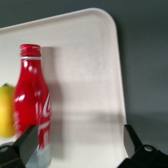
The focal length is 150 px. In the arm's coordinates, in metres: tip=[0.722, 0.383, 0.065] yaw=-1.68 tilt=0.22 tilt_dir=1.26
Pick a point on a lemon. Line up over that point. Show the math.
Lemon: pixel (0, 111)
Spot straight below the gripper: (93, 105)
Offset right in the image ≈ -0.135 m
Offset up in the image ≈ -0.002 m
Image right, in the arm's axes = (cos(yaw), sin(yaw)) = (cos(-1.68), sin(-1.68)) = (-0.109, -0.994)
Image up, in the arm's axes = (-sin(yaw), cos(yaw)) = (0.994, -0.109)
Move = offset right × image right + offset up × image up = -0.135 × (-0.109, -0.994) + (-0.002) × (0.994, -0.109) = (0.013, 0.134) m
Goal = tip + move = (0.722, 0.383) + (0.013, 0.134) = (0.735, 0.517) m
Length of the move = √(0.013² + 0.134²) = 0.135 m
Lined up before the move (within 0.02 m)? 0.135 ≥ 0.02, so no
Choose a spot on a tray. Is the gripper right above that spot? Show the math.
Tray: pixel (86, 62)
Spot straight below the gripper: (93, 105)
Offset right in the image ≈ -0.010 m
Offset up in the image ≈ 0.070 m
Image right, in the arm's axes = (cos(yaw), sin(yaw)) = (cos(-1.68), sin(-1.68)) = (-0.109, -0.994)
Image up, in the arm's axes = (-sin(yaw), cos(yaw)) = (0.994, -0.109)
Move = offset right × image right + offset up × image up = -0.010 × (-0.109, -0.994) + 0.070 × (0.994, -0.109) = (0.071, 0.002) m
Goal = tip + move = (0.722, 0.383) + (0.071, 0.002) = (0.793, 0.385) m
Length of the move = √(0.071² + 0.002²) = 0.071 m
Lined up (within 0.02 m)? 0.071 ≥ 0.02, so no
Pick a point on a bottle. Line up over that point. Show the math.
Bottle: pixel (34, 100)
Spot straight below the gripper: (93, 105)
Offset right in the image ≈ -0.075 m
Offset up in the image ≈ 0.019 m
Image right, in the arm's axes = (cos(yaw), sin(yaw)) = (cos(-1.68), sin(-1.68)) = (-0.109, -0.994)
Image up, in the arm's axes = (-sin(yaw), cos(yaw)) = (0.994, -0.109)
Move = offset right × image right + offset up × image up = -0.075 × (-0.109, -0.994) + 0.019 × (0.994, -0.109) = (0.027, 0.072) m
Goal = tip + move = (0.722, 0.383) + (0.027, 0.072) = (0.749, 0.455) m
Length of the move = √(0.027² + 0.072²) = 0.077 m
Lined up before the move (within 0.02 m)? 0.077 ≥ 0.02, so no
